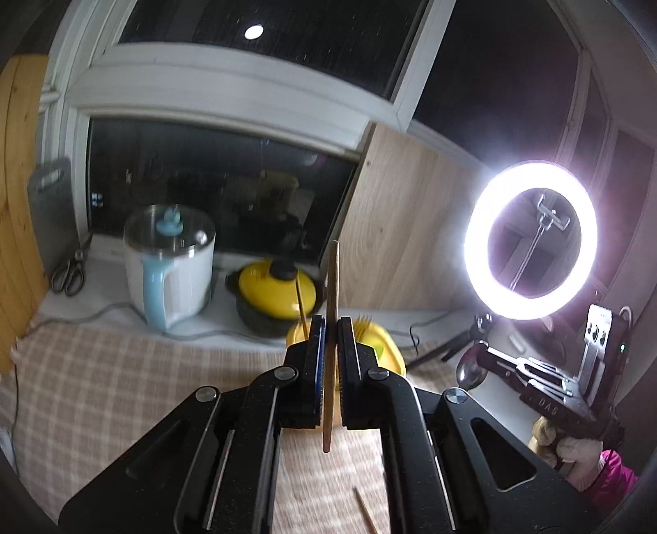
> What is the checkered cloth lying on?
The table
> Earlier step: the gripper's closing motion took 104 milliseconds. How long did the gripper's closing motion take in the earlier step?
The gripper's closing motion took 104 milliseconds.
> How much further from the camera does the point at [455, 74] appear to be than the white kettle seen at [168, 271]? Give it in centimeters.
13.3
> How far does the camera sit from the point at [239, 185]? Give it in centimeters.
49.9
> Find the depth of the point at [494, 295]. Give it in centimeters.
35.8
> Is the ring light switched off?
No, it's lit
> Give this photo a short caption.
Gripper holding a wooden stick over a table
